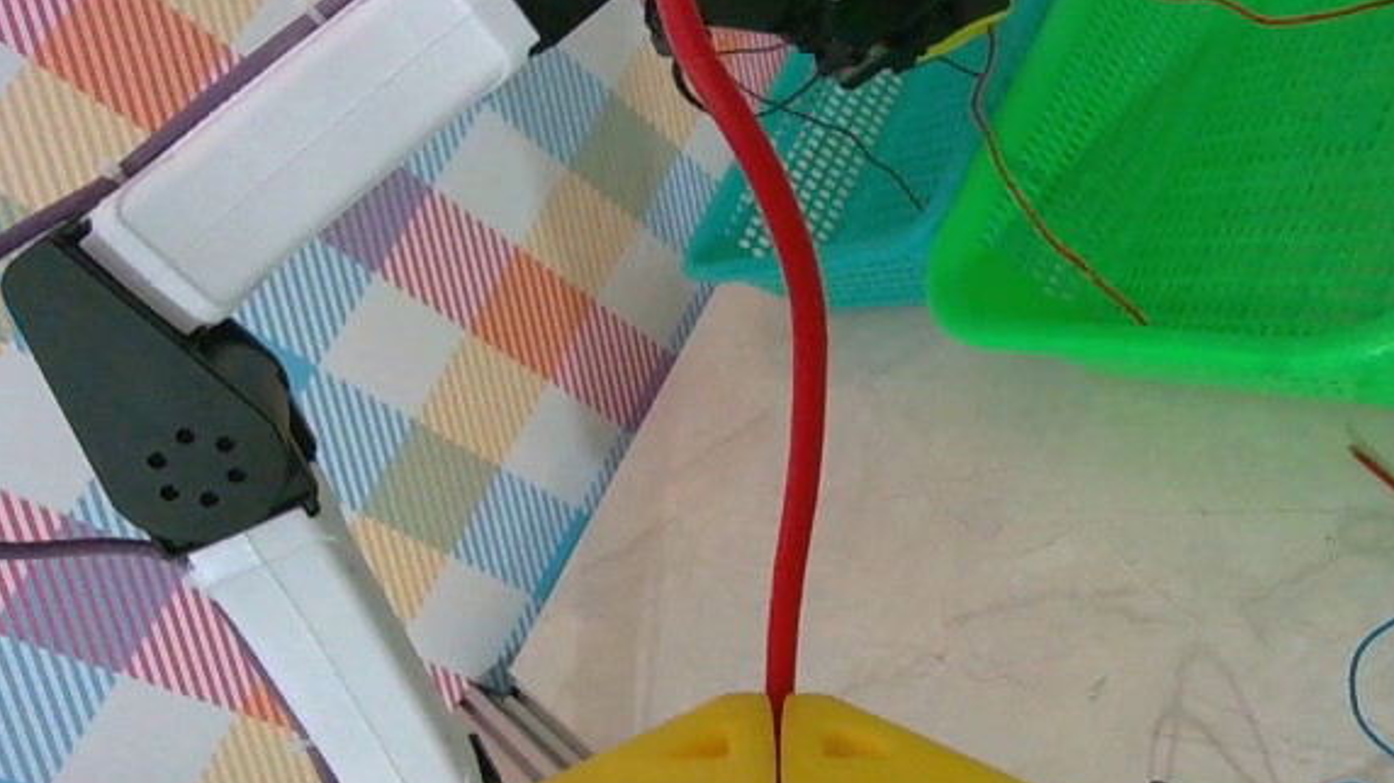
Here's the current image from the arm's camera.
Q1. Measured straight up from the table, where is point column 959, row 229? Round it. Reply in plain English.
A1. Its height is 0.10 metres.

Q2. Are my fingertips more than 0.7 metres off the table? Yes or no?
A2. no

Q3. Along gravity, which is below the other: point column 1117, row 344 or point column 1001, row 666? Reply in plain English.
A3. It's point column 1001, row 666.

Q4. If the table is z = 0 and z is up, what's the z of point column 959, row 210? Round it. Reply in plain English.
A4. Its height is 0.10 metres.

